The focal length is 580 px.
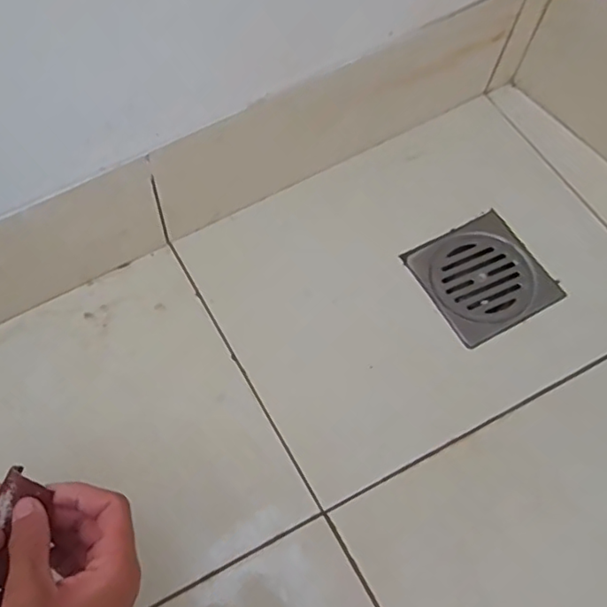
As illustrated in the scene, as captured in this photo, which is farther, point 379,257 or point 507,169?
point 507,169

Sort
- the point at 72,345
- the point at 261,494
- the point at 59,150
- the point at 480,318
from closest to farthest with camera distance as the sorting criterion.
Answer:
1. the point at 59,150
2. the point at 261,494
3. the point at 72,345
4. the point at 480,318

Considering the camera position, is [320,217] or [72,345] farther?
[320,217]

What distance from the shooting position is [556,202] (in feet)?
2.166

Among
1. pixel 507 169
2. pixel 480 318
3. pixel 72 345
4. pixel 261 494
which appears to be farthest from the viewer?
pixel 507 169

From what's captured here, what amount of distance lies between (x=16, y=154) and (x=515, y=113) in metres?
0.542

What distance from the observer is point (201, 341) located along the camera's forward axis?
21.56 inches

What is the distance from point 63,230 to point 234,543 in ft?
1.012

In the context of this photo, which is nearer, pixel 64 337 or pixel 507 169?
pixel 64 337

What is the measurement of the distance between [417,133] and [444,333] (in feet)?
0.789

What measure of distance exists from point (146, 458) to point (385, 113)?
427mm

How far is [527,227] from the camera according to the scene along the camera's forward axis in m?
0.638

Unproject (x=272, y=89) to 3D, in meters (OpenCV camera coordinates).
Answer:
(-0.028, -0.180, 0.515)

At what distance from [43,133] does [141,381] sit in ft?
0.756

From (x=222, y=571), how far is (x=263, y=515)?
57 millimetres

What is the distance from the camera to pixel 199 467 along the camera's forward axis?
0.497 meters

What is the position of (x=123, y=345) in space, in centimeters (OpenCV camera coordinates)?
(-17.4, 4.0, 54.2)

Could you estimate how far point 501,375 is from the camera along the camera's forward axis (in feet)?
1.825

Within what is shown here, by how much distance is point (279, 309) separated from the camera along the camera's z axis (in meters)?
0.576

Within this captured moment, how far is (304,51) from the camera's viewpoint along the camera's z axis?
50.0cm

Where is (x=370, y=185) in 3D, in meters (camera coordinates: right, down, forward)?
(0.068, -0.123, 0.643)

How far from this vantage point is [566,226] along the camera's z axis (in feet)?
2.117

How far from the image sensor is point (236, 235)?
1.959ft
